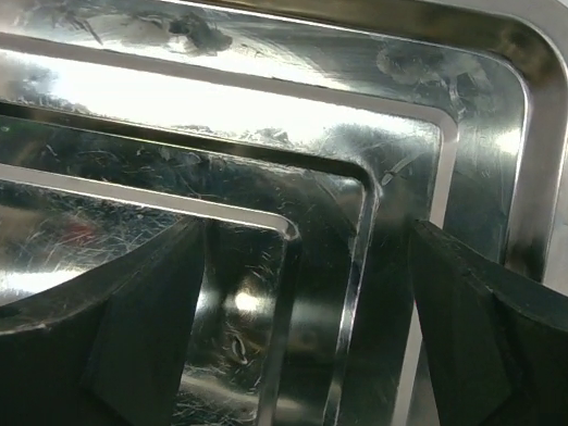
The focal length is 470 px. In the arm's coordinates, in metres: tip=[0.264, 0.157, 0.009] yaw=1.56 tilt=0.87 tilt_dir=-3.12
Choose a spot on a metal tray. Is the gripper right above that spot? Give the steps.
Metal tray: at (127, 76)
Spot straight below the gripper: (305, 226)
Gap right in the picture ≈ -0.058 m
Gap up in the picture ≈ 0.047 m
Picture right, in the arm's axes = (cos(yaw), sin(yaw)) = (cos(1.56), sin(1.56)) = (0.011, 1.000)
Picture up, in the arm's axes = (-sin(yaw), cos(yaw)) = (-1.000, 0.011)
Move = gap right * picture right + gap up * picture up = -0.058 * (0.011, 1.000) + 0.047 * (-1.000, 0.011) = (-0.048, -0.057) m
New position = tip + move = (0.264, 0.157) + (-0.048, -0.057) = (0.216, 0.100) m
Length of the move = sqrt((-0.048)^2 + (-0.057)^2) = 0.075 m
Lined up (within 0.02 m)? 0.075 >= 0.02, so no
